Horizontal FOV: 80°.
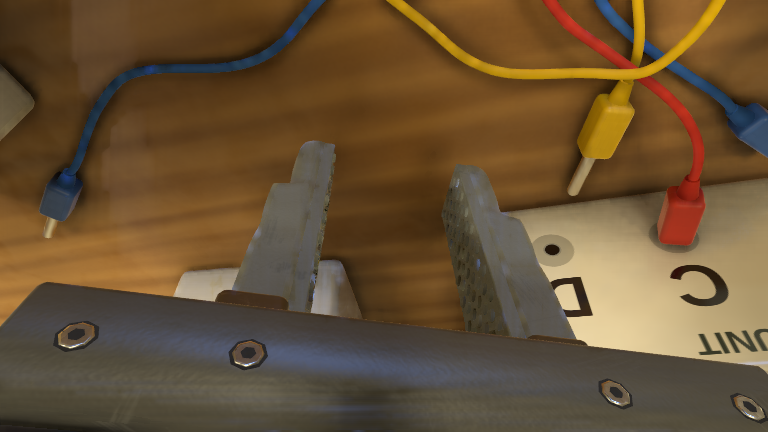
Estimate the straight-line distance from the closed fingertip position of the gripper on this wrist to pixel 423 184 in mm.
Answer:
113

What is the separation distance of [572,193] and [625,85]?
0.066 metres

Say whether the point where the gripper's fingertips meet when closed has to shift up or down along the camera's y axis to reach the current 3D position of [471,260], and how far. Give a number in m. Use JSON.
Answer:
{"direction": "down", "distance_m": 0.023}

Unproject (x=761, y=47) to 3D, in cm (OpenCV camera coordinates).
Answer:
(16.4, -7.3, 19.8)

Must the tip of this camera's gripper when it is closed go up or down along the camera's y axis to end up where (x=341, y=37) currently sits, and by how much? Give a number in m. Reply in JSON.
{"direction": "up", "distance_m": 0.067}

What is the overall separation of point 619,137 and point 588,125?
15mm

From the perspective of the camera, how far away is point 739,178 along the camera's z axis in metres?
0.252

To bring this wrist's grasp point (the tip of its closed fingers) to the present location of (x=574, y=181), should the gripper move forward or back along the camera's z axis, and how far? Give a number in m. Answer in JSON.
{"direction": "forward", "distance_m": 0.093}

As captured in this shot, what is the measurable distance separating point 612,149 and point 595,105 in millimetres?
24

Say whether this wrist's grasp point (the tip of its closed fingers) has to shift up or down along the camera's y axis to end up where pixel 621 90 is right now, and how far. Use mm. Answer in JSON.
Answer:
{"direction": "up", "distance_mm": 44}

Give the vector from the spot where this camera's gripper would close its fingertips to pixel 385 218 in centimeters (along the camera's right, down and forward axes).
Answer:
(-0.1, 1.4, 13.3)

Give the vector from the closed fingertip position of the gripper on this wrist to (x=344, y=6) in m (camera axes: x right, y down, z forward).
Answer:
(-0.019, -0.076, 0.040)

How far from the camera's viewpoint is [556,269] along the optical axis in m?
0.237

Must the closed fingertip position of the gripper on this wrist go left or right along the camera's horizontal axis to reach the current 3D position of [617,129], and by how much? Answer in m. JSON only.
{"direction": "right", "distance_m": 0.107}

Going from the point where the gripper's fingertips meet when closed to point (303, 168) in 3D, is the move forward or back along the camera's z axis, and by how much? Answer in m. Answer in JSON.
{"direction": "back", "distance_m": 0.025}

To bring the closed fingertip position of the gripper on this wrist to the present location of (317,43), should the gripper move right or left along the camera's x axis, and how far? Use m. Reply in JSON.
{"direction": "left", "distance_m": 0.032}

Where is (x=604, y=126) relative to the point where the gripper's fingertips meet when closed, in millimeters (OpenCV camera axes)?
(101, -30, 61)

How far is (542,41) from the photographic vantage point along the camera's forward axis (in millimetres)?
200

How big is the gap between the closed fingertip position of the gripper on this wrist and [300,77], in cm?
9.4

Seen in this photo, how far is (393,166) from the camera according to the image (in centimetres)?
25.4
